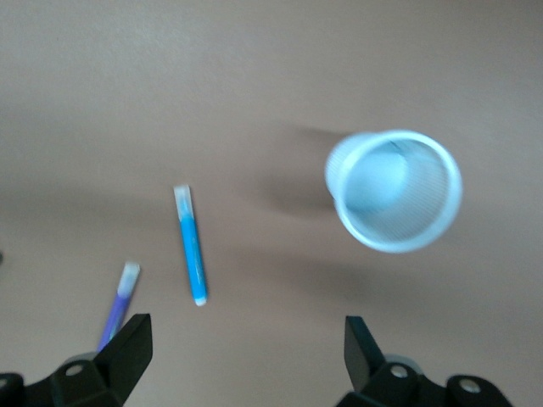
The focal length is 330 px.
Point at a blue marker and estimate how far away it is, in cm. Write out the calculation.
Pixel: (189, 233)
Opposite edges: (181, 186), (201, 305)
Size in pixels = sqrt((201 - 181)^2 + (305 - 186)^2) = 121 px
True size: about 13.7 cm
Distance from the camera = focal length * true size / size in pixels = 330 * 13.7 / 121 = 37.4 cm
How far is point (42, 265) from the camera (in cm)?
37.0
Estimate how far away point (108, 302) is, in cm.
37.9
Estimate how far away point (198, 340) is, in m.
0.389
